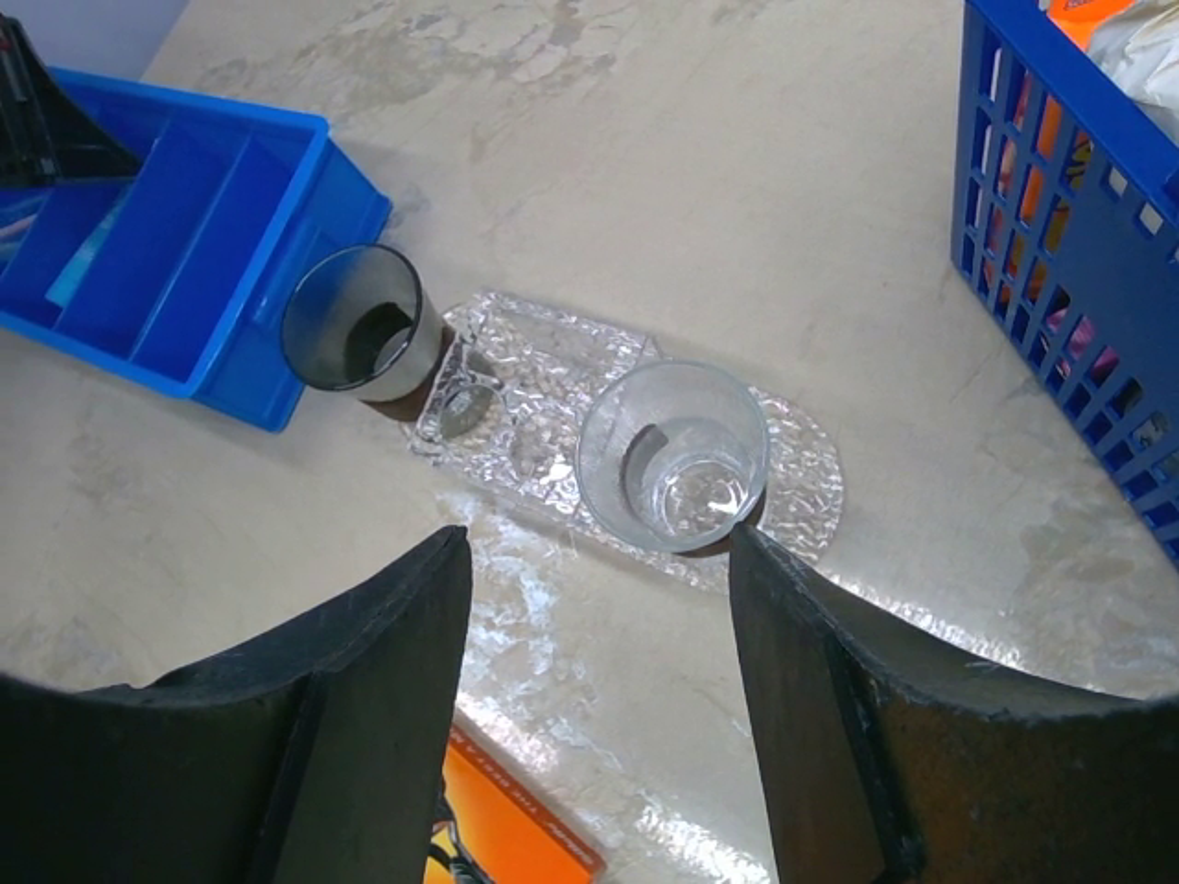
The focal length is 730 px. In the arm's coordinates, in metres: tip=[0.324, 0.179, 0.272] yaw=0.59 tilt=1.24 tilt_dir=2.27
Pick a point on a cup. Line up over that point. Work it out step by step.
Cup: pixel (365, 336)
Going straight down, the gripper lands at: (738, 646)
Error right in the image ≈ -0.200 m
Error up in the image ≈ 0.175 m
Image right, in the arm's axes = (cos(yaw), sin(yaw)) = (cos(0.59), sin(0.59)) = (0.831, 0.556)
Image up, in the arm's axes = (-sin(yaw), cos(yaw)) = (-0.556, 0.831)
Move = error right × image right + error up × image up = -0.200 × (0.831, 0.556) + 0.175 × (-0.556, 0.831) = (-0.264, 0.034) m
Goal = tip + move = (0.324, 0.179) + (-0.264, 0.034) = (0.060, 0.213) m
Length of the move = √((-0.264)² + 0.034²) = 0.266 m
Already lined up (within 0.02 m)? 0.266 ≥ 0.02, so no
